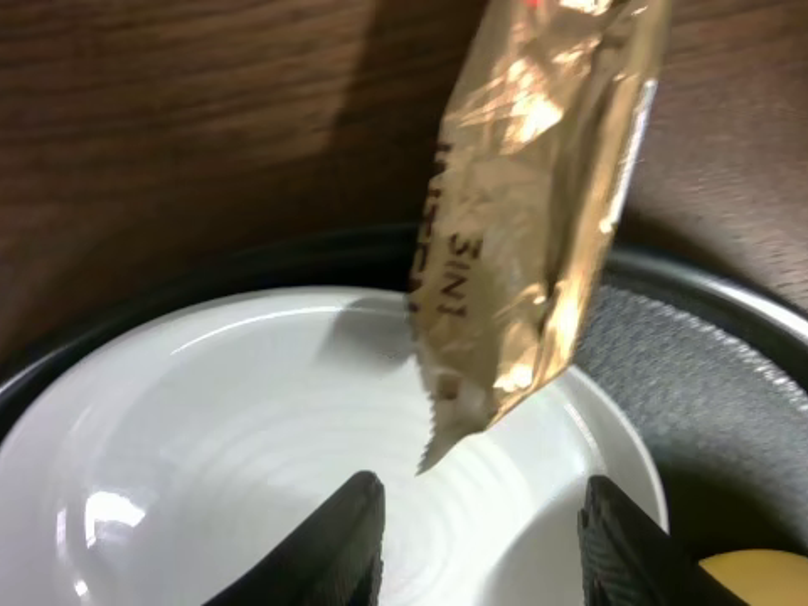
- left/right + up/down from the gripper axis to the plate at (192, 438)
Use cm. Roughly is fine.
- left 8 centimeters and down 3 centimeters
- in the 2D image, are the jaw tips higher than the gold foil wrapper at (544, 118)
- no
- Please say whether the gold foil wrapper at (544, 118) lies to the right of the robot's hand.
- yes
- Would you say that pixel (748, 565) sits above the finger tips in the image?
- no
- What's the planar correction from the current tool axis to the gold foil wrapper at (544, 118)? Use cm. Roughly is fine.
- right 1 centimeter, then up 6 centimeters
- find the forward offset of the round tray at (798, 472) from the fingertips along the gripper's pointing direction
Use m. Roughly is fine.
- ~0.07 meters
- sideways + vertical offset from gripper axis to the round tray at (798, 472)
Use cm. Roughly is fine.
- right 11 centimeters and down 6 centimeters
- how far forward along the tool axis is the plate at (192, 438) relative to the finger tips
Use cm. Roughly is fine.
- ~5 centimeters
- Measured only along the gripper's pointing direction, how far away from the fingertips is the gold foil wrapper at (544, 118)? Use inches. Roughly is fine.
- ~2 inches
